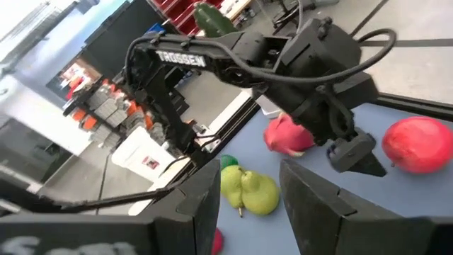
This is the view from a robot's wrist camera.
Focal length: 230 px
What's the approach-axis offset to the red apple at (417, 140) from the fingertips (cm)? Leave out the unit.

19.3

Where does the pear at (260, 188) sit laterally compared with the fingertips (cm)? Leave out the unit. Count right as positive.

+5.2

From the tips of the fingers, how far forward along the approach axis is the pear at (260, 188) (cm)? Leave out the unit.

28.1

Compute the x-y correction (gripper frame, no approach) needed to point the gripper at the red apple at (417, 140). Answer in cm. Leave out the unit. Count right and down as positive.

[+25.3, +6.9]

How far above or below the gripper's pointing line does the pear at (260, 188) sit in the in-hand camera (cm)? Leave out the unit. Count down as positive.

+21.0

